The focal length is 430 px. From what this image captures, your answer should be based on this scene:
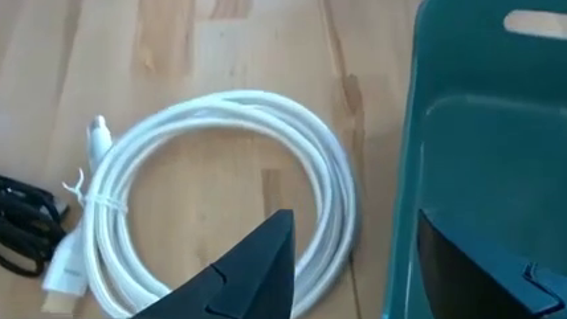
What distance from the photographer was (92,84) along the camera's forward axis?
0.304 meters

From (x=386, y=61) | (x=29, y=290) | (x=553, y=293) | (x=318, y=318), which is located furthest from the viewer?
(x=386, y=61)

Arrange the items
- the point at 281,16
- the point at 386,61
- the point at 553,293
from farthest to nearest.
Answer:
the point at 281,16, the point at 386,61, the point at 553,293

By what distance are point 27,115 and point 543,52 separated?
12.56 inches

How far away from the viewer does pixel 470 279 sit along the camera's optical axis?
3.13 inches

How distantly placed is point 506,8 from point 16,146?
0.299 meters

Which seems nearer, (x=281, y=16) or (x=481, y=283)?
(x=481, y=283)

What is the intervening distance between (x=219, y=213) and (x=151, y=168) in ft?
0.173

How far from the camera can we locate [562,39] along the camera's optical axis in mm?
219

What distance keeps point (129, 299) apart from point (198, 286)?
169mm

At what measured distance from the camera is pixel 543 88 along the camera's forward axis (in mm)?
243

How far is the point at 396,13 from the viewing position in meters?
0.311

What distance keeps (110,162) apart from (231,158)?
6.6 cm

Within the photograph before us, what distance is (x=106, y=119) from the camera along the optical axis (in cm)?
28.7

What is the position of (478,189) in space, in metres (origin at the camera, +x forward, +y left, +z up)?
(0.232, -0.110, -0.017)

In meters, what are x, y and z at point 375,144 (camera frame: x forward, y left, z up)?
(0.259, -0.056, 0.009)

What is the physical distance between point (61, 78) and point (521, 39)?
0.963 feet

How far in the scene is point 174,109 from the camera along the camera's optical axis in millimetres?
261

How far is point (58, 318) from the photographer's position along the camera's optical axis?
0.227 metres

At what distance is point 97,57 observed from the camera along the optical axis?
31.5 centimetres

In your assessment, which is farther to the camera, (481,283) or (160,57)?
(160,57)

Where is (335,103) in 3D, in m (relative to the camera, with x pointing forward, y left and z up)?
(0.276, -0.034, 0.036)

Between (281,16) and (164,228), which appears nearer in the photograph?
(164,228)
